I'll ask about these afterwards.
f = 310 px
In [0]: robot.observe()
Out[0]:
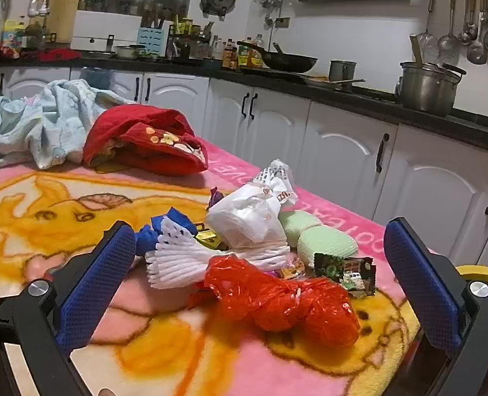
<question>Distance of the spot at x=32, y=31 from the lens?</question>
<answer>50.8 in</answer>
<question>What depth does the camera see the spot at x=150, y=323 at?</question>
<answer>9.4 in</answer>
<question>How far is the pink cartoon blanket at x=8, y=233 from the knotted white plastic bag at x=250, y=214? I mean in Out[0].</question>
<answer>11.2 in</answer>
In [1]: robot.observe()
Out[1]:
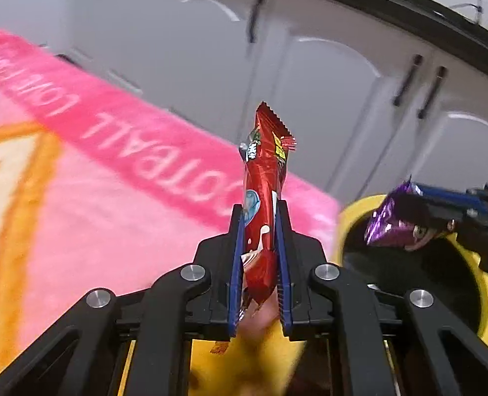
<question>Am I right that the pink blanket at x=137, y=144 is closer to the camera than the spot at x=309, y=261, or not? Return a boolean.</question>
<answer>False</answer>
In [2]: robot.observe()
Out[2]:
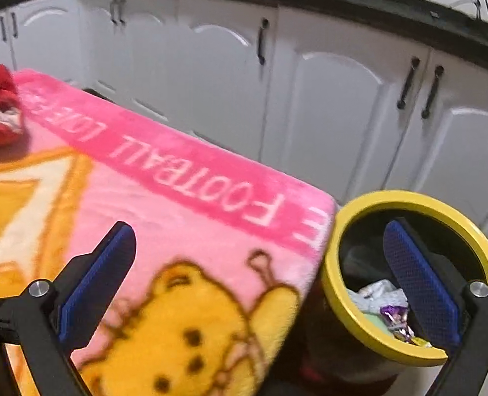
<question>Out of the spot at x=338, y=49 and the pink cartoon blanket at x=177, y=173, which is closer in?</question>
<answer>The pink cartoon blanket at x=177, y=173</answer>
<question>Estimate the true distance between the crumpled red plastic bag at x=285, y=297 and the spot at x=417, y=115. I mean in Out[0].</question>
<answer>30.2 in</answer>
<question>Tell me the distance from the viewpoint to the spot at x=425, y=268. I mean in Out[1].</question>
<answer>16.6 in</answer>
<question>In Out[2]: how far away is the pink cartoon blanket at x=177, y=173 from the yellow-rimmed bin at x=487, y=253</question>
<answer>17.5 in</answer>
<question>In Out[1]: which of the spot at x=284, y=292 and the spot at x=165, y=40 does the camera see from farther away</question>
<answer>The spot at x=165, y=40</answer>
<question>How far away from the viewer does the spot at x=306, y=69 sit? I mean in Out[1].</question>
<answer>26.0 in</answer>
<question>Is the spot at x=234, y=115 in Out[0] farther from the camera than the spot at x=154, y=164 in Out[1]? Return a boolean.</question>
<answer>True</answer>
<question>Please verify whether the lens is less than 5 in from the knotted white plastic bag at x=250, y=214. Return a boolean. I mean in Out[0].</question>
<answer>False</answer>
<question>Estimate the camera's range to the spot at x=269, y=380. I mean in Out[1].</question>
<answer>7.0 in</answer>
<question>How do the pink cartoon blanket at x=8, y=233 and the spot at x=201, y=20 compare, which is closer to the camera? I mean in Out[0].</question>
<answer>The pink cartoon blanket at x=8, y=233</answer>
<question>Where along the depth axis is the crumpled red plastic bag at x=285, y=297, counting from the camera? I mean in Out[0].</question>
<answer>9.5 in</answer>
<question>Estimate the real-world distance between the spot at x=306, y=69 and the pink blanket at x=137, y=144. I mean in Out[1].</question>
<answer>19.9 in</answer>
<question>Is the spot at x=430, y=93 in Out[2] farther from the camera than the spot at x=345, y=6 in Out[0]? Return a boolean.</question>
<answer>False</answer>
